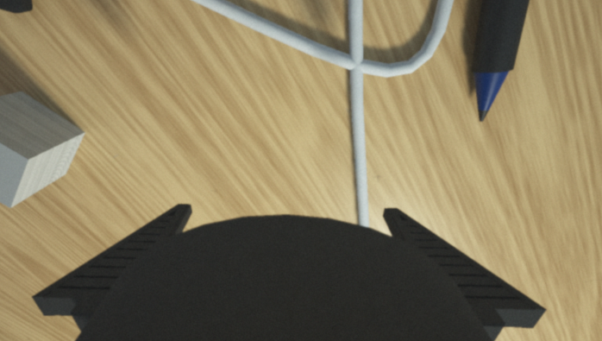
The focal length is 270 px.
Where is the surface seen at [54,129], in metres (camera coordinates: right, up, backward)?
(-0.131, 0.022, -0.135)

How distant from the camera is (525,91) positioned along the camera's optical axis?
0.136 metres

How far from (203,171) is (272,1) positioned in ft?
0.317

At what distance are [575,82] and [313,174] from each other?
0.426ft

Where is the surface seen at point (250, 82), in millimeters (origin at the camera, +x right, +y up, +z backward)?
(-26, 44, -135)

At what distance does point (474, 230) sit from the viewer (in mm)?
176

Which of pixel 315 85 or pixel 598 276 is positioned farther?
pixel 598 276

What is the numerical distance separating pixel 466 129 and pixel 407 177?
0.122ft

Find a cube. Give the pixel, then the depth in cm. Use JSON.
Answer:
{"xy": [5, 146], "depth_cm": 11.3}

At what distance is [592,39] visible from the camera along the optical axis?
12.6 cm

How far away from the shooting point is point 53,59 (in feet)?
0.425

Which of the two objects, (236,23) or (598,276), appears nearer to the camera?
(236,23)

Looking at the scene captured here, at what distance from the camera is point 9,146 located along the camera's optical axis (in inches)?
4.48

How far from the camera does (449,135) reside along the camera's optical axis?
0.482 ft

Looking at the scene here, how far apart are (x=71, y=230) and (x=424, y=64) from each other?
244mm

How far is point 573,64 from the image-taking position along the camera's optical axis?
0.131 metres

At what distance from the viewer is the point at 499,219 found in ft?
0.564
